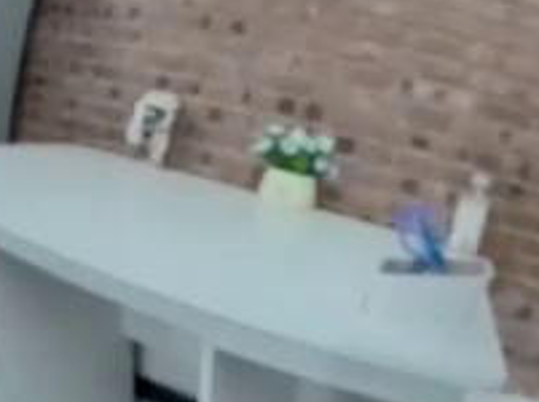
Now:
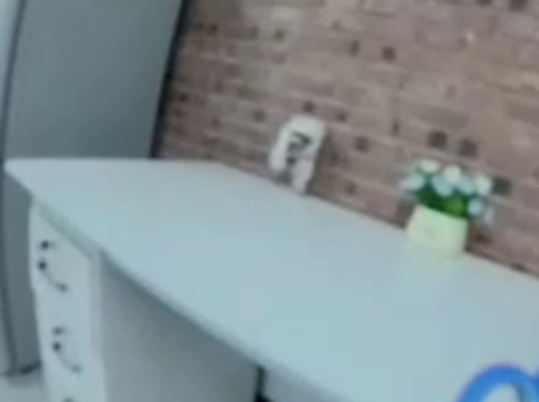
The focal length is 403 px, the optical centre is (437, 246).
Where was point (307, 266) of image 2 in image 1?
[162, 221]
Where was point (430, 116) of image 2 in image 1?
[278, 85]
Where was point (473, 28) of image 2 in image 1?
[315, 2]
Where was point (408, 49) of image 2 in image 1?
[256, 23]
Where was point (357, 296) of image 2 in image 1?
[208, 240]
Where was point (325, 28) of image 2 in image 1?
[178, 5]
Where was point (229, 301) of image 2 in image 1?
[92, 246]
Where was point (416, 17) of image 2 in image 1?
out of view
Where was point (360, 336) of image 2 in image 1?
[207, 265]
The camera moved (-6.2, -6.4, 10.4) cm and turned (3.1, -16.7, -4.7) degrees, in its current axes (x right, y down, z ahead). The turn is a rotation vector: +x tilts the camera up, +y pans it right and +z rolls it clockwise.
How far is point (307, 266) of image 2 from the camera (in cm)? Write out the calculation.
Same point in image 1: (162, 221)
Lens distortion: too large to triangulate
Depth by eye ~ 57.2 cm
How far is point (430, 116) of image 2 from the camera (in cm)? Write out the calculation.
Same point in image 1: (278, 85)
Lens distortion: too large to triangulate
Depth by eye ~ 91.5 cm
